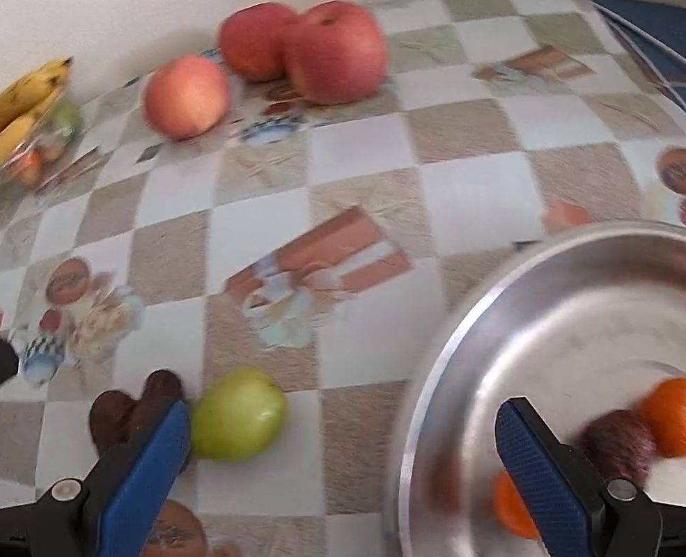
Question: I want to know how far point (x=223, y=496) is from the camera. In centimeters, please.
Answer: Approx. 18.6 cm.

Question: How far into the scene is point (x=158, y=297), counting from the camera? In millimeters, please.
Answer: Approx. 253 mm.

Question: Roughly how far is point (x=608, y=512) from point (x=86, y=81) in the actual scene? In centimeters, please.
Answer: Approx. 58.8 cm.

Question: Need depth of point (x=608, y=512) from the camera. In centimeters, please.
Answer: Approx. 6.3 cm.

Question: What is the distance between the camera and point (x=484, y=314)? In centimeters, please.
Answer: Approx. 17.4 cm.

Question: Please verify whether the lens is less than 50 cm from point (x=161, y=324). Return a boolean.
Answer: True

